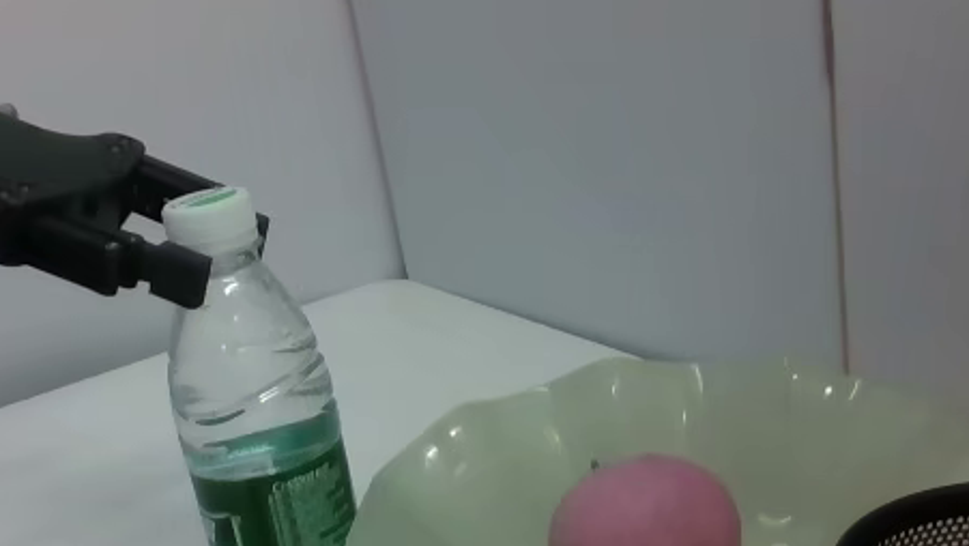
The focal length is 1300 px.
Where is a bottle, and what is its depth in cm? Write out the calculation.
Pixel: (254, 405)
Endpoints: (181, 443), (336, 408)
Size in the image = √((336 − 181)² + (443 − 408)²) = 159 px
Physical size ≈ 5.8 cm
Depth = focal length × physical size / size in the image = 1300 × 5.8 / 159 = 47.4 cm
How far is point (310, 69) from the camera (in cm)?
89.0
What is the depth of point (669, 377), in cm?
55.0
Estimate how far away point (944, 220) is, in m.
0.513
